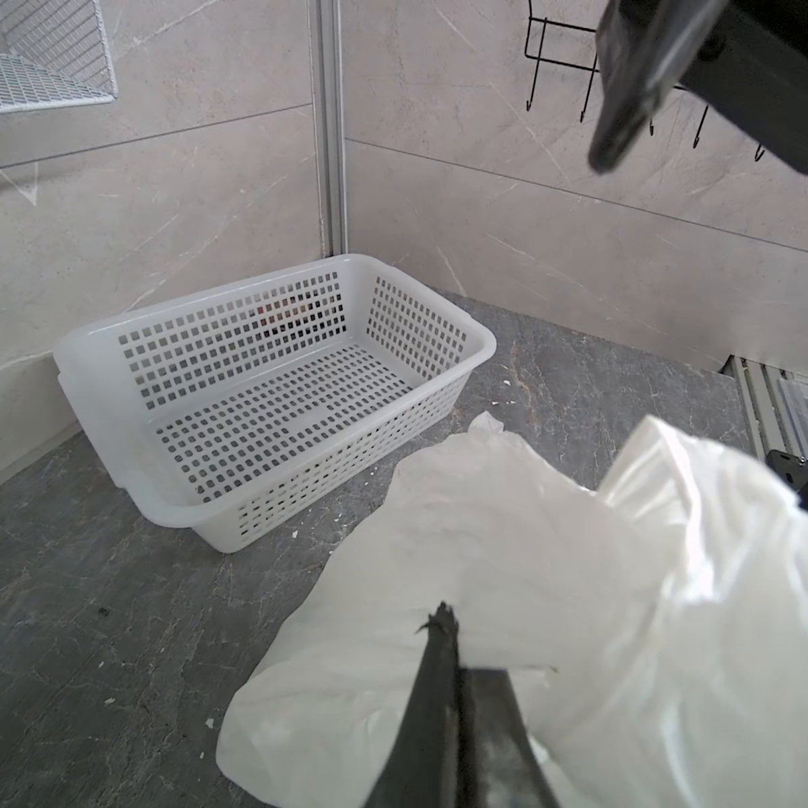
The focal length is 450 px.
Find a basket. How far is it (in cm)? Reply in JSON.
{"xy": [242, 391], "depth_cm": 53.0}
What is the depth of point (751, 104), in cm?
11.7
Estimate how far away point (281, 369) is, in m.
0.566
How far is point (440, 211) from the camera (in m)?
0.763
